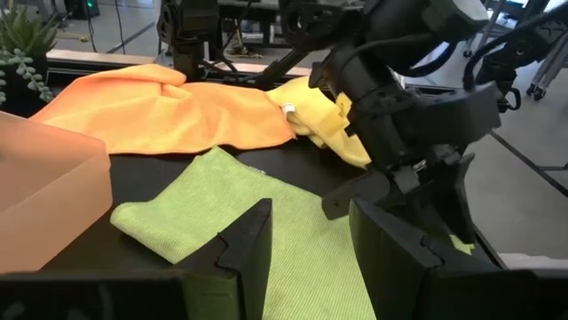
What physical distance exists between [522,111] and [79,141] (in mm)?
3619

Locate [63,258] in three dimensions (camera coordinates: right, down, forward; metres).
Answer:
(-0.186, 0.079, 0.237)

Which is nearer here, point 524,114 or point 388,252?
point 388,252

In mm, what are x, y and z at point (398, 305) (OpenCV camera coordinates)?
(28, 35, 71)

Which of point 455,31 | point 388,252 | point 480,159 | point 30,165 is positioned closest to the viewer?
point 388,252

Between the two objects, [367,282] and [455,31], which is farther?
[455,31]

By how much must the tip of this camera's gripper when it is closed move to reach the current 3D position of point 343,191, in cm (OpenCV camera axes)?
(3.2, 0.2, 10.1)

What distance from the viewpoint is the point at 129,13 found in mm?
4147

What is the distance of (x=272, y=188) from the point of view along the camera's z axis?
1.041 feet

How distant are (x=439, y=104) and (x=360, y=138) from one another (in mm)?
74

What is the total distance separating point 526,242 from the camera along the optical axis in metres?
1.430

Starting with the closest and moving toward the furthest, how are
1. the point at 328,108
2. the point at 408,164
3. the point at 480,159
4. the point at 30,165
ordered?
the point at 408,164 → the point at 30,165 → the point at 328,108 → the point at 480,159

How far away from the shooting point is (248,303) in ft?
0.220

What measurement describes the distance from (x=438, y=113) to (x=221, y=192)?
21.6 cm

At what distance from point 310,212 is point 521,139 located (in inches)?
110.20

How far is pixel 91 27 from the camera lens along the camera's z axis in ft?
12.015

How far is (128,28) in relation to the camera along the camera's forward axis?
144.22 inches

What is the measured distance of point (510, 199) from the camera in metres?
1.694

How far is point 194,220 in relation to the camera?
0.273 metres

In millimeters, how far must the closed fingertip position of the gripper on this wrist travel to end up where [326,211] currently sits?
125

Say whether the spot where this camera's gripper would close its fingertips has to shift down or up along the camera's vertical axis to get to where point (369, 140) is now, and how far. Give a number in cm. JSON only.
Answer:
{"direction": "up", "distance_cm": 3.9}

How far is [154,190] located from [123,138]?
0.351 ft

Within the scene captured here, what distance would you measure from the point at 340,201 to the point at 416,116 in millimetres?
88

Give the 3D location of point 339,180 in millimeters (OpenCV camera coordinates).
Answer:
(64, 22, 350)

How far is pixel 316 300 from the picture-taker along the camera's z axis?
222 millimetres

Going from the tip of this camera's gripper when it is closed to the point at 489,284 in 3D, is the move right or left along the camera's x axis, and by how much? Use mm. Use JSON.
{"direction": "right", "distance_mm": 20}

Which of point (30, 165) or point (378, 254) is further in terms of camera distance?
point (30, 165)
